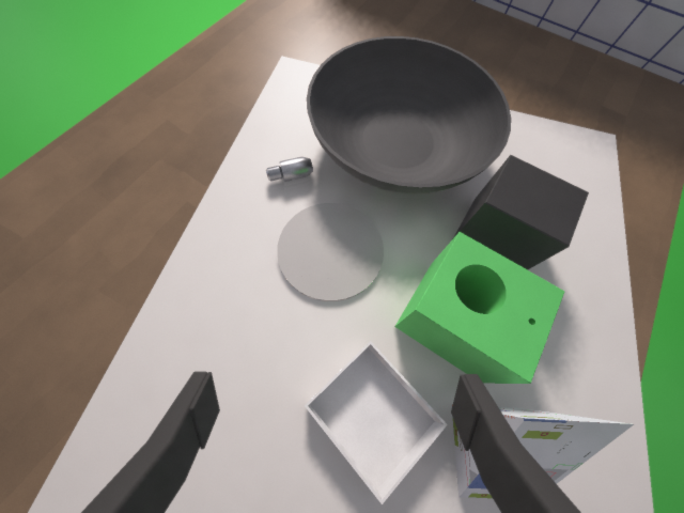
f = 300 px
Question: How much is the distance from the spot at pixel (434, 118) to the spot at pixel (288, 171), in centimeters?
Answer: 16.8

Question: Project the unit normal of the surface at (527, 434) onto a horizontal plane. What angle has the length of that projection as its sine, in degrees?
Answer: 58

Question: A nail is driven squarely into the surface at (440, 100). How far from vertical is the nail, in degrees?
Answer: 37

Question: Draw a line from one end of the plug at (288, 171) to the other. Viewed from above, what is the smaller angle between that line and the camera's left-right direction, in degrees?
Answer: 18

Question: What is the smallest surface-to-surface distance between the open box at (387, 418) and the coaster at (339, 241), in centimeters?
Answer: 3.8

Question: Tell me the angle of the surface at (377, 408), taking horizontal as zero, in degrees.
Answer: 0

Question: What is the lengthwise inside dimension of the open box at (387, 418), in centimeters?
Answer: 6.8

